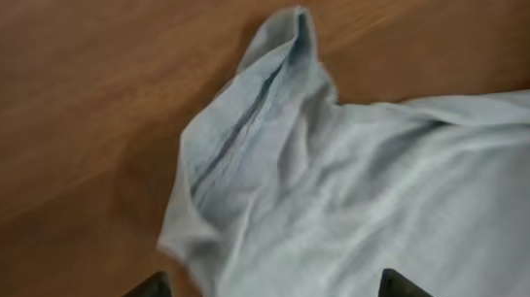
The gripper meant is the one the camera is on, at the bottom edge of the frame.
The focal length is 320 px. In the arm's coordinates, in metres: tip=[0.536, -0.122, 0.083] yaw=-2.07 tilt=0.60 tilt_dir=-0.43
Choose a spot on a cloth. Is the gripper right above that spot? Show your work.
Cloth: at (429, 187)
Where the gripper would land: (282, 254)
Gap right in the image ≈ 0.085 m
Gap up in the image ≈ 0.040 m
Image right, in the arm's axes = (cos(yaw), sin(yaw)) = (cos(-2.07), sin(-2.07)) = (-0.479, -0.878)
Image up, in the arm's axes = (-sin(yaw), cos(yaw)) = (0.878, -0.479)
Move = gap right × image right + gap up × image up = 0.085 × (-0.479, -0.878) + 0.040 × (0.878, -0.479) = (-0.006, -0.094) m
New position = tip + move = (0.536, -0.122) + (-0.006, -0.094) = (0.530, -0.216) m
Distance to move = √((-0.006)² + (-0.094)²) = 0.094 m
Lined up (within 0.02 m)? 0.094 ≥ 0.02, so no
